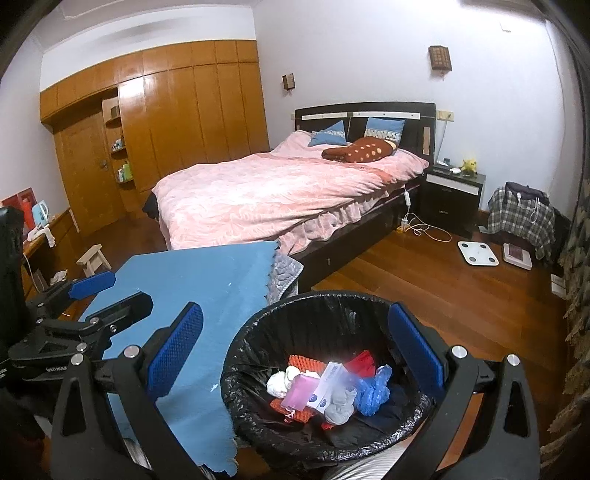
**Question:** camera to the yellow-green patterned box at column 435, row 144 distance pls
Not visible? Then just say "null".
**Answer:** null

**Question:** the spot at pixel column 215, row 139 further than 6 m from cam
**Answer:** no

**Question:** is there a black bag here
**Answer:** yes

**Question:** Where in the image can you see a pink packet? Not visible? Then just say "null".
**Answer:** column 301, row 391

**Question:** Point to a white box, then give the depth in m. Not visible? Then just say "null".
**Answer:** column 329, row 380, 0.36 m

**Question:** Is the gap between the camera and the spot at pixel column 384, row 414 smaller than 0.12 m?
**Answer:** no

